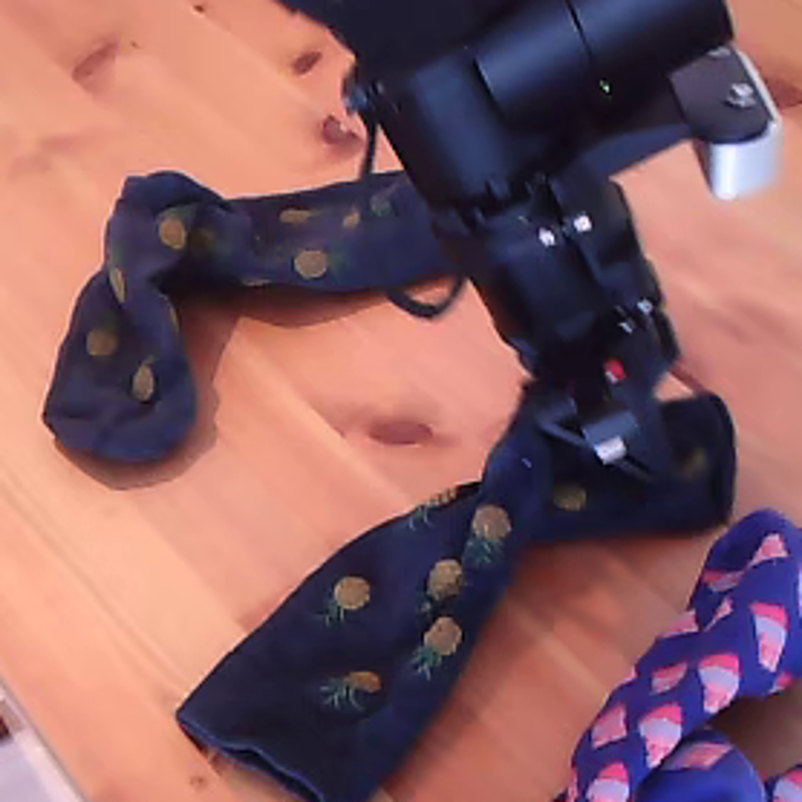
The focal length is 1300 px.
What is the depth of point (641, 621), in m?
0.515
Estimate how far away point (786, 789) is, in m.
0.430
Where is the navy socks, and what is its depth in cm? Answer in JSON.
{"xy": [200, 272], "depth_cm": 61.6}
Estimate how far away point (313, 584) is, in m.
0.499
